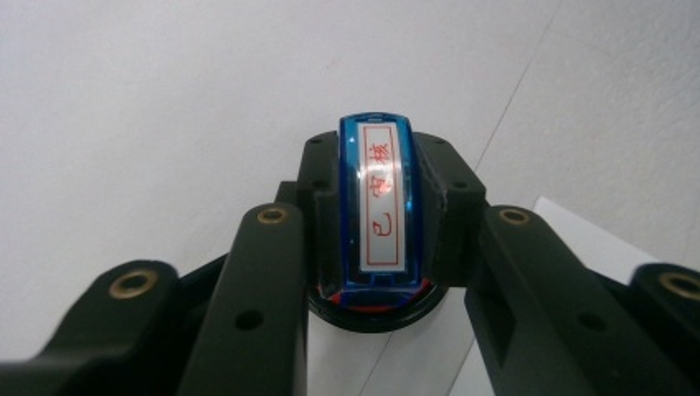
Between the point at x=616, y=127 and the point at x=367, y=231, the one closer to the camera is the point at x=367, y=231.
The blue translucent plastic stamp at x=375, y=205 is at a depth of 0.096 metres.
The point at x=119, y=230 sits 0.150 metres from the camera.
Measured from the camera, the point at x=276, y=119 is 0.169 metres away.
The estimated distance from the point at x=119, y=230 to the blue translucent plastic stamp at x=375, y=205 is 0.117 metres.
